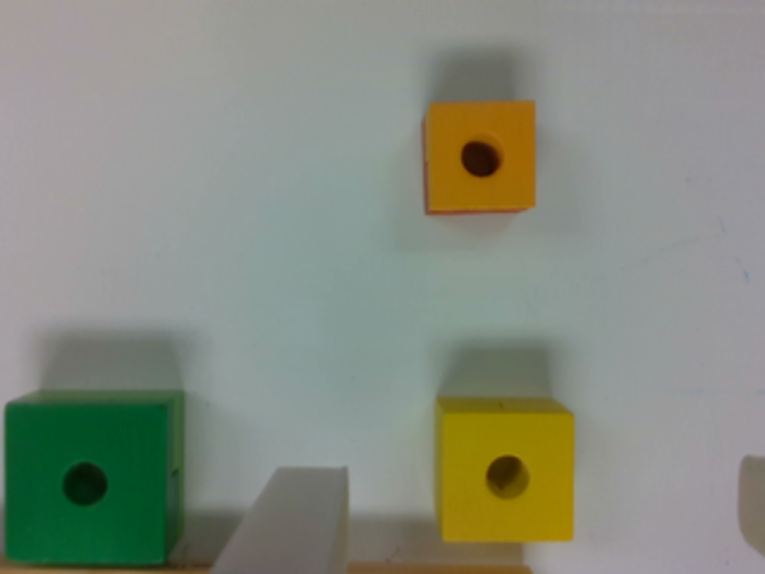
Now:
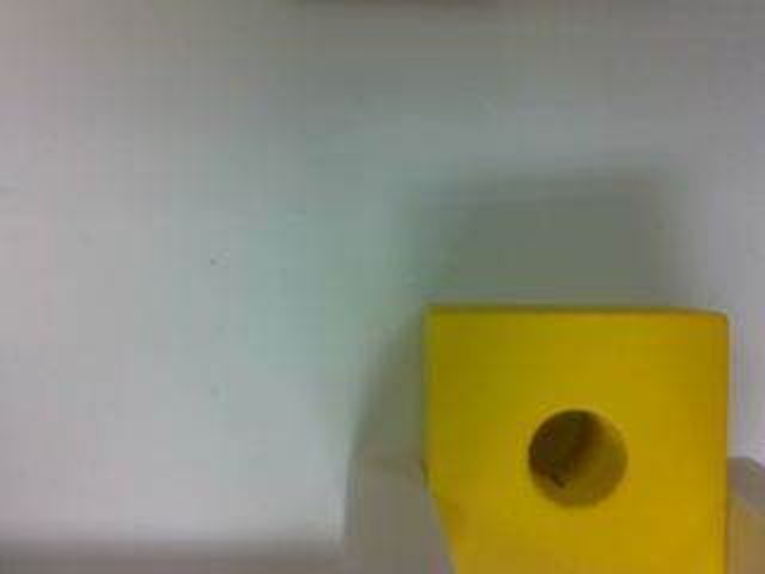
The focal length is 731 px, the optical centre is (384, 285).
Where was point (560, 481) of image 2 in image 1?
[501, 486]
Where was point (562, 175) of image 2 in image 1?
[511, 333]
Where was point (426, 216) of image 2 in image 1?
[443, 353]
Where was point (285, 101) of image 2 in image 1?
[374, 299]
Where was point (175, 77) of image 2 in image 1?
[323, 289]
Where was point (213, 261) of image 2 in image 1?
[340, 376]
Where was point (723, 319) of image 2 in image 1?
[572, 415]
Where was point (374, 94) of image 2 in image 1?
[417, 294]
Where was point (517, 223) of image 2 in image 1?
[488, 357]
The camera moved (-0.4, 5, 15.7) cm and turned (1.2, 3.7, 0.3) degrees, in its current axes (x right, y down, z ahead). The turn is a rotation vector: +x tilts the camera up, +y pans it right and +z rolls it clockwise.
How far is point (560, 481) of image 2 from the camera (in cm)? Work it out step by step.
Match in image 1: (501, 486)
Lens distortion: small
With the camera's turn undone = (501, 486) rotated by (-1.2, -3.7, -0.3) degrees = (455, 500)
Disparity in x = 455 - 560 = -105 px
Pixels from centre = 455 - 384 = 71 px
Depth = (focal length * move right - pixels from centre * move ahead) / disparity = (731 * (-0.4) - 71 * 15.7) / (-105) = (-292.4 - 1114.7) / (-105) = -1407.1 / (-105) = 13.4 cm
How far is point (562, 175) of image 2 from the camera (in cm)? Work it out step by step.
Match in image 1: (511, 333)
Lens distortion: small
With the camera's turn undone = (511, 333) rotated by (-1.2, -3.7, -0.3) degrees = (463, 347)
Disparity in y = 347 - 175 = 172 px
Pixels from centre = 347 - 285 = 62 px
Depth = (focal length * move down - pixels from centre * move ahead) / disparity = (731 * 5 - 62 * 15.7) / 172 = (3655 - 973.4) / 172 = 2681.6 / 172 = 15.6 cm
